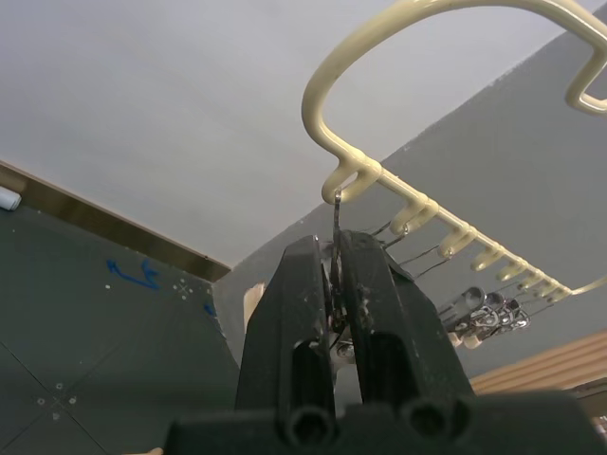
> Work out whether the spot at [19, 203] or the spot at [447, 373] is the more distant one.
spot at [19, 203]
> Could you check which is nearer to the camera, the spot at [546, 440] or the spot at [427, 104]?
spot at [546, 440]
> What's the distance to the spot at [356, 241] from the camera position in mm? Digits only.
89
